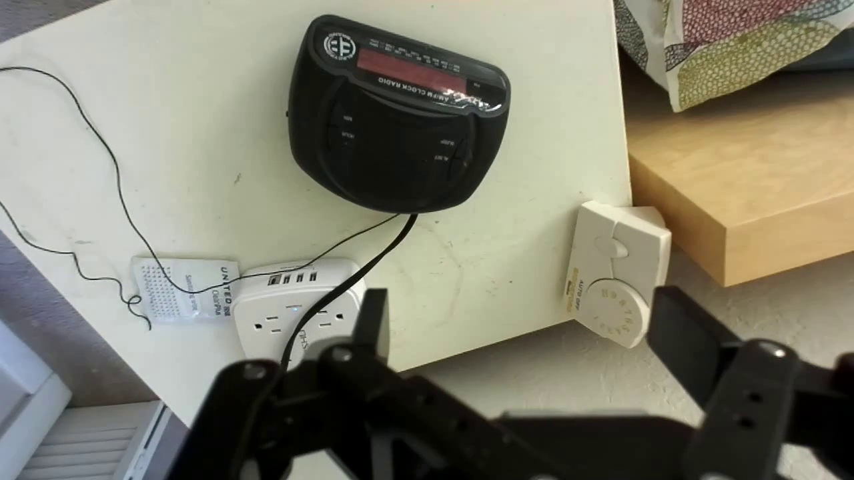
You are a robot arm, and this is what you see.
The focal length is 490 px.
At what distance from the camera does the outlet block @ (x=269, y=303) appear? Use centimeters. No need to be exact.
It's 36 cm away.
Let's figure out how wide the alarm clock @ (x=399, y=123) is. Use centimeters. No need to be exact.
13 cm
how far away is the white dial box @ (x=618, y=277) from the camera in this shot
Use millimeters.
The camera is 378 mm from the white dial box @ (x=618, y=277).
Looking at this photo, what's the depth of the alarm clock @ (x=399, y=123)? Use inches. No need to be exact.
The alarm clock @ (x=399, y=123) sits about 12 in away.
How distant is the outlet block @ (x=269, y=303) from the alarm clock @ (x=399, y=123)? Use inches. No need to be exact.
Somewhere around 7 in.
